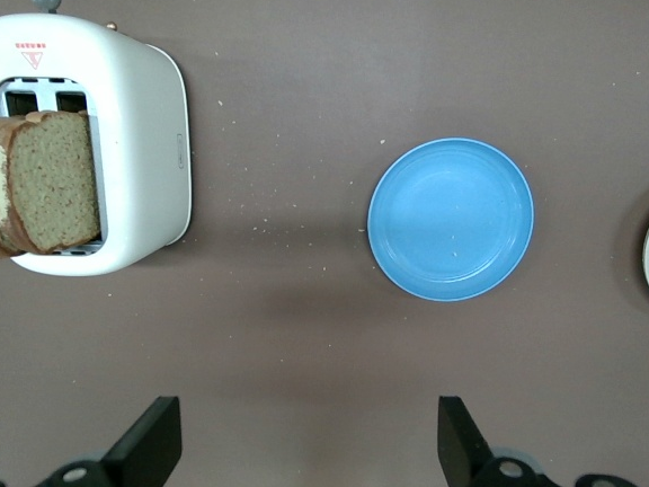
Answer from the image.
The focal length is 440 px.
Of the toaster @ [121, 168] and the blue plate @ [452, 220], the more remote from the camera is the blue plate.
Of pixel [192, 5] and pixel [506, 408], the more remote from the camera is pixel [506, 408].
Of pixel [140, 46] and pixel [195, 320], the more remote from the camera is pixel [195, 320].
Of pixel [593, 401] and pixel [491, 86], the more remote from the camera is pixel [593, 401].
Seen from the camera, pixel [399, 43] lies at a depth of 49.2 cm.
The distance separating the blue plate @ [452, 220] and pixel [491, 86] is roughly 16.3 cm.
